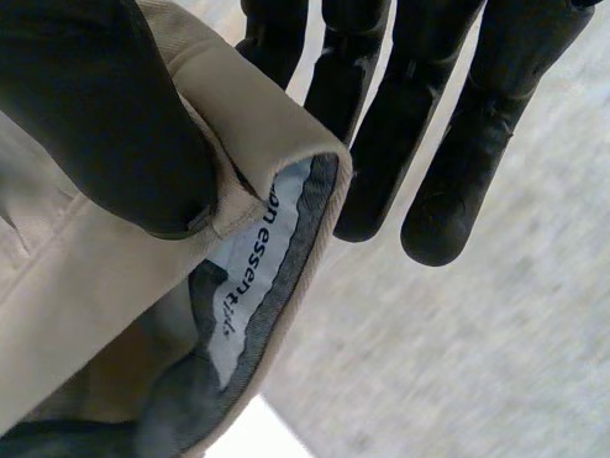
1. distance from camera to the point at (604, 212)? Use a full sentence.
The depth of the point at (604, 212) is 59.9 cm.
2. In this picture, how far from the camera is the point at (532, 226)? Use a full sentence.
The distance between the lens and the point at (532, 226) is 62.7 cm.
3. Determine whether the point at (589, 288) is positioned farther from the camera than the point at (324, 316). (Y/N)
N
